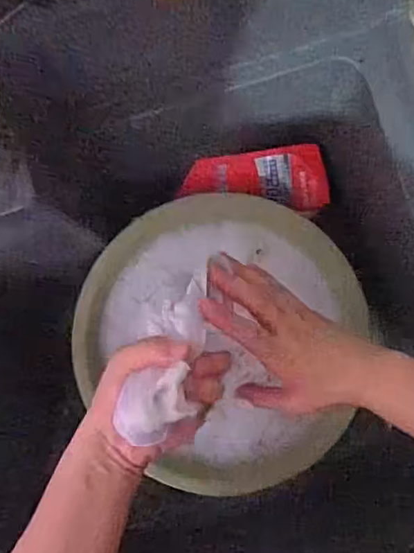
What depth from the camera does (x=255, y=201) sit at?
659 millimetres

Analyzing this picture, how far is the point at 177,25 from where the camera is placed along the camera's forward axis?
523 mm

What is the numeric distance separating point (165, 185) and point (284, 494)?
0.39 m

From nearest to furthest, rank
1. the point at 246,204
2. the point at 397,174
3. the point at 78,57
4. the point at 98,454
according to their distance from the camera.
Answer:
the point at 98,454, the point at 78,57, the point at 397,174, the point at 246,204

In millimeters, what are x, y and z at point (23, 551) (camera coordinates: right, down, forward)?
(-126, 191, 370)

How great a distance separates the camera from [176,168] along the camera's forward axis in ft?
2.11

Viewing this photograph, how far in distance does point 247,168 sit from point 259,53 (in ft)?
0.51

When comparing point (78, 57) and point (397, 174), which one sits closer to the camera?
point (78, 57)

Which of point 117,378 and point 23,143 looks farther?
point 23,143

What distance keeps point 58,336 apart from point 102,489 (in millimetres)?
263

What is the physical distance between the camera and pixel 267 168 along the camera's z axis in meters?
0.69

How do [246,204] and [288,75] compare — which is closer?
[288,75]

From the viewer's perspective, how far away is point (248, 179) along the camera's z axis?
2.269 ft

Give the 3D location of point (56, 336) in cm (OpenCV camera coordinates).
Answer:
(-17.0, 7.0, 61.9)

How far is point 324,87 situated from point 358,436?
15.64 inches

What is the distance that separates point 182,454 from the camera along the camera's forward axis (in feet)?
2.06

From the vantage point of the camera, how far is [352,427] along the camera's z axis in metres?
0.59

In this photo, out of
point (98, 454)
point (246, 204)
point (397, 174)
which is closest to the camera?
point (98, 454)

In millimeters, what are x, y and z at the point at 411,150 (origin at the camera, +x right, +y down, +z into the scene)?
(218, -133, 546)

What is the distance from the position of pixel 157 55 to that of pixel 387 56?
236mm

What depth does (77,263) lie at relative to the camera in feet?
2.05

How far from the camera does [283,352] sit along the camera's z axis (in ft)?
1.38

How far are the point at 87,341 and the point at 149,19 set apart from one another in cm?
35.7
